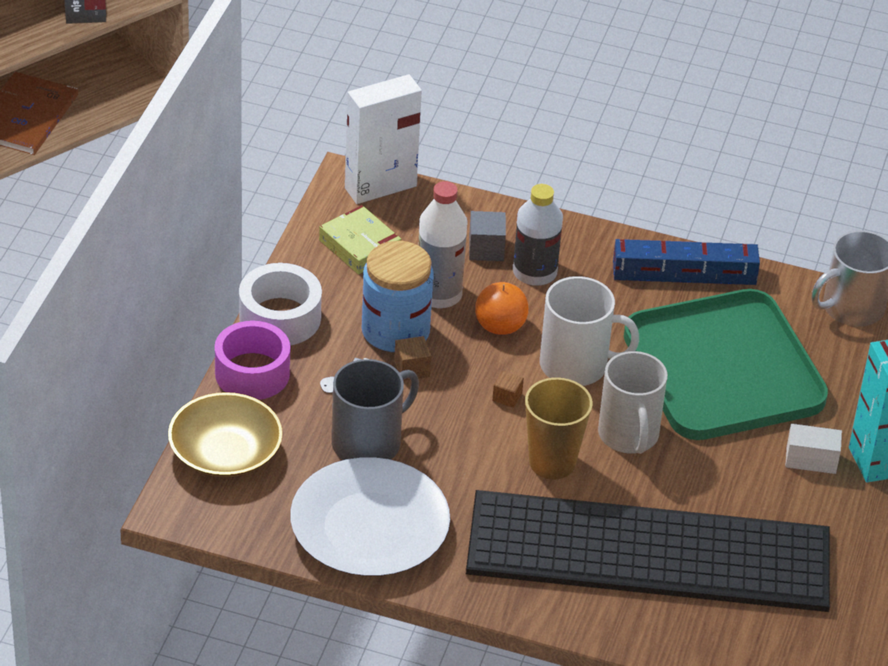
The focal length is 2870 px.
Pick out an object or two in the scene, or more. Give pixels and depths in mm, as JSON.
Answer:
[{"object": "cube", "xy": [508, 389], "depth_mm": 3611}, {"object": "jar", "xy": [397, 294], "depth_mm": 3616}]

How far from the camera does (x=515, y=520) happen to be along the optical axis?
346.6 cm

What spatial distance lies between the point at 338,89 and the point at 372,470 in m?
1.817

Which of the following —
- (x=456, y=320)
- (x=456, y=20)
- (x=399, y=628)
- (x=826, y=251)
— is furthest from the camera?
(x=456, y=20)

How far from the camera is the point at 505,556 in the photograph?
3428mm

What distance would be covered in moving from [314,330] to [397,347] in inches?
4.97

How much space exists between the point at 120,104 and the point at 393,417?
1798 millimetres

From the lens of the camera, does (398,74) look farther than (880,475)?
Yes

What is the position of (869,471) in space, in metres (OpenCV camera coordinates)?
(0.527, 0.172, 3.549)

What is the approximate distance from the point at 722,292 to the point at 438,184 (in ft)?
1.397

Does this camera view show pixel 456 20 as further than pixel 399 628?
Yes

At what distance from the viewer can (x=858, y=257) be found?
3791 mm

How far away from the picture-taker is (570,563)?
3.421 metres

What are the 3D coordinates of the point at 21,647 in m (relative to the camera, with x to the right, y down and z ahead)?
(-0.539, 0.402, 3.655)

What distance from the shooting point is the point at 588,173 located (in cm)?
508.9

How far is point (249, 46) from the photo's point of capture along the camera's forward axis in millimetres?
5303

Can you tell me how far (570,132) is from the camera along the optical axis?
16.960ft

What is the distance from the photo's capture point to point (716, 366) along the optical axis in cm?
369.6
